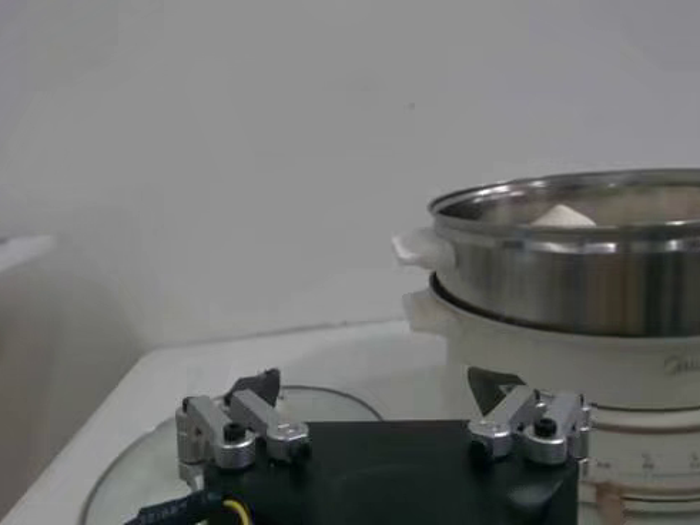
What distance is the point at 298,209 from the camera at? No need to be exact. Tell me briefly.
705 millimeters, roughly.
For my depth test, please say which of the point at 188,167 and the point at 493,211 is the farther object. Tell me briefly.
The point at 188,167, I'd say.
Work out how far the point at 188,167 is from the point at 304,80. No need to be exact. Tell me briefly.
Approximately 206 millimeters.
Not the pixel distance, the real one: how far is the point at 298,209 from the point at 237,260? No need to be exact. Tell me briefly.
approx 123 millimeters
Out of the point at 355,393 and the point at 388,324, which one is the farther away? Answer in a sentence.
That would be the point at 388,324.
depth of the point at 304,80
No need to be exact. Tell me briefly.
660 millimeters.
Checking: how far is the point at 237,260 from my camera right now? No need to be exact. Tell me briefly.
718 millimeters.
